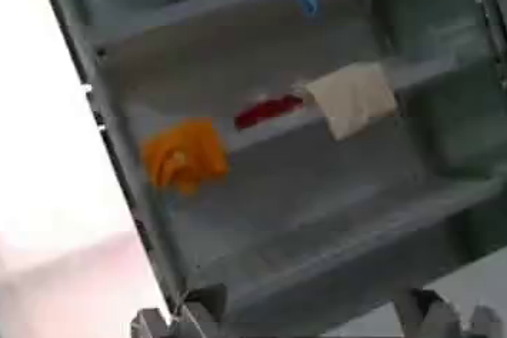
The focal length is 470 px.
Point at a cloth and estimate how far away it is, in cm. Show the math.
Position in the image: (183, 154)
Endpoints: (151, 176), (218, 142)
Size in pixels = sqrt((218 - 151)^2 + (176 - 142)^2) = 75 px
Actual size: about 17.4 cm
Depth = focal length * actual size / size in pixels = 470 * 17.4 / 75 = 109.0 cm
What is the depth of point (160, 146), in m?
1.083
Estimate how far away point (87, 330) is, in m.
1.626
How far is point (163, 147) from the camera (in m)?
1.082
